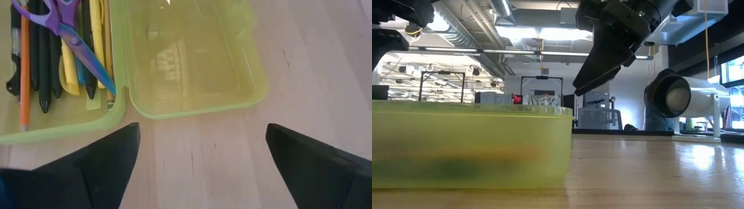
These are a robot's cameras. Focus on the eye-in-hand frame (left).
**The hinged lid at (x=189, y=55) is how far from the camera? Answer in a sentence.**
From the viewpoint of this photo, the hinged lid at (x=189, y=55) is 0.222 m away.

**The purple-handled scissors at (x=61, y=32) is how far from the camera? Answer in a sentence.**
From the viewpoint of this photo, the purple-handled scissors at (x=61, y=32) is 0.207 m away.

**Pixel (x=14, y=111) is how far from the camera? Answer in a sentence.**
From the viewpoint of this photo, pixel (x=14, y=111) is 0.194 m away.

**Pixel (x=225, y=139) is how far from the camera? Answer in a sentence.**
From the viewpoint of this photo, pixel (x=225, y=139) is 0.190 m away.

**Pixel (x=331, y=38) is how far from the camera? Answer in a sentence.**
From the viewpoint of this photo, pixel (x=331, y=38) is 0.235 m away.

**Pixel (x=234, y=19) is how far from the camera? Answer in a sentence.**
From the viewpoint of this photo, pixel (x=234, y=19) is 0.241 m away.

